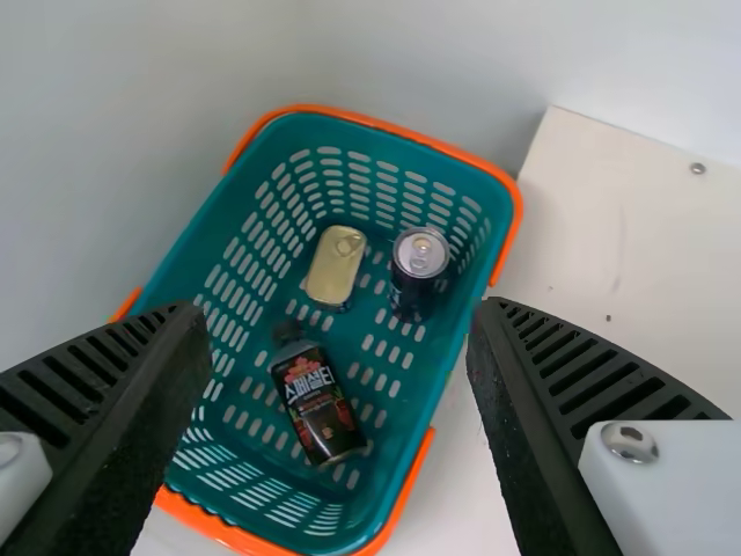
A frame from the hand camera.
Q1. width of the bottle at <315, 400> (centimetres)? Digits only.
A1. 6

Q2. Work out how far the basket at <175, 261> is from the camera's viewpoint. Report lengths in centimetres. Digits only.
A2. 39

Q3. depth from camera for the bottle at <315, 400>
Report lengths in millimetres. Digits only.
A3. 467

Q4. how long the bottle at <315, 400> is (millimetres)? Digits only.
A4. 161

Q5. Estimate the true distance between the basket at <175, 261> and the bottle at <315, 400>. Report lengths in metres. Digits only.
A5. 0.20

